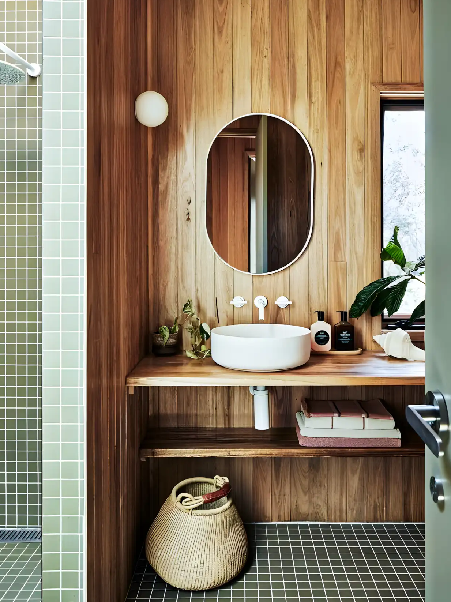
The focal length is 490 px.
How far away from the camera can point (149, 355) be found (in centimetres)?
230

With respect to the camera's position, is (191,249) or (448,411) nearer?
(448,411)

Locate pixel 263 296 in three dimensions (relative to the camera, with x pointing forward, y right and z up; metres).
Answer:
(2.35, 0.18, 0.02)

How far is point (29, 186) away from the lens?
2047mm

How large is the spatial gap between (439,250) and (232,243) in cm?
152

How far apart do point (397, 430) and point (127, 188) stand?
1.50 metres

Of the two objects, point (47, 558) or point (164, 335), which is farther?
point (164, 335)

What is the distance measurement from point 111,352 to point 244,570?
106cm

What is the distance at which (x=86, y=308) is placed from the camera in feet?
4.52

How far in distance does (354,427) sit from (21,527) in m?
1.47

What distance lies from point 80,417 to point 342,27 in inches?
81.9

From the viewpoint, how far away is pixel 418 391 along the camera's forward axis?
93.9 inches

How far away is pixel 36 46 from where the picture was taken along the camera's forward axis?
199 cm

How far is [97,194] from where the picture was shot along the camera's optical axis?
58.7 inches

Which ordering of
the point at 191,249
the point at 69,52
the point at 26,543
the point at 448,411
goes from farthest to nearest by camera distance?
the point at 191,249, the point at 26,543, the point at 69,52, the point at 448,411

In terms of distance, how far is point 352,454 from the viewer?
205cm

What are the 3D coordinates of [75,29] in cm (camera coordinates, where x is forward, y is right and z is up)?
(136, -41, 75)

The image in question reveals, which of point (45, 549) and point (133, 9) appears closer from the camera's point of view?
point (45, 549)

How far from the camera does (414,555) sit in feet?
6.85

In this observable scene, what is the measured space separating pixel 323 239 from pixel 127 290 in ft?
3.23

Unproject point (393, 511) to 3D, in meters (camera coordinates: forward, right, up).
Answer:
(2.36, 0.81, -1.01)

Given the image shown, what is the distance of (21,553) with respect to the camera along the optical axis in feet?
6.25

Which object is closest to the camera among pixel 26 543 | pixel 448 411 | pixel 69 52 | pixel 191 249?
pixel 448 411
